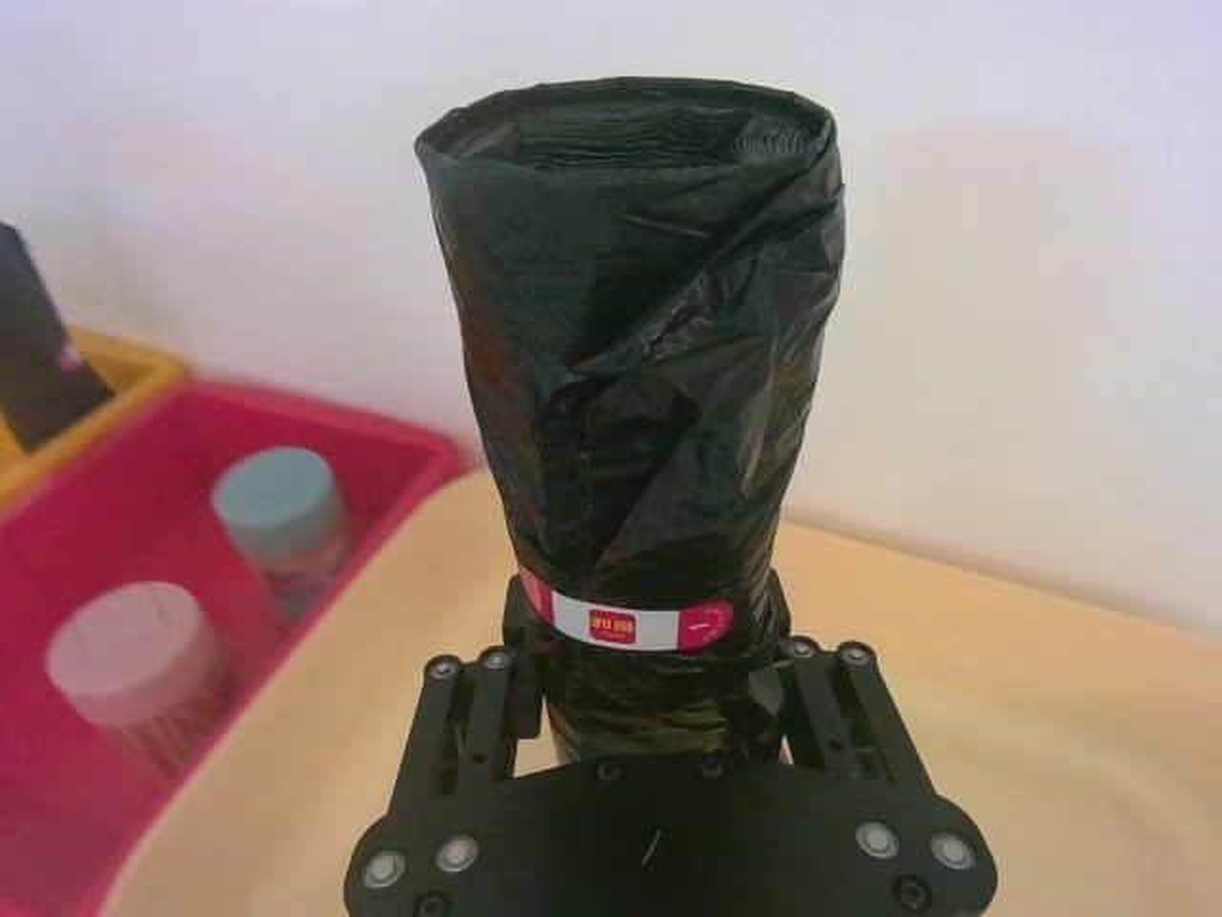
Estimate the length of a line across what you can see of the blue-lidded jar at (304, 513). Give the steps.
Real span ≈ 4.7 cm
Edges: (247, 556), (337, 489)
Apparent span = sqrt((337 - 247)^2 + (556 - 489)^2) = 112 px
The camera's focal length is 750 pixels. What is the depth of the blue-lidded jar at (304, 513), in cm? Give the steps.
Depth = focal length * real span / apparent span = 750 * 4.7 / 112 = 31.5 cm
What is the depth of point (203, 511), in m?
0.42
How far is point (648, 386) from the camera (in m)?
0.09
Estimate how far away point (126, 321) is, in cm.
43.4
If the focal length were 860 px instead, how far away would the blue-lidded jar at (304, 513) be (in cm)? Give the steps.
Depth = focal length * real span / apparent span = 860 * 4.7 / 112 = 36.1 cm
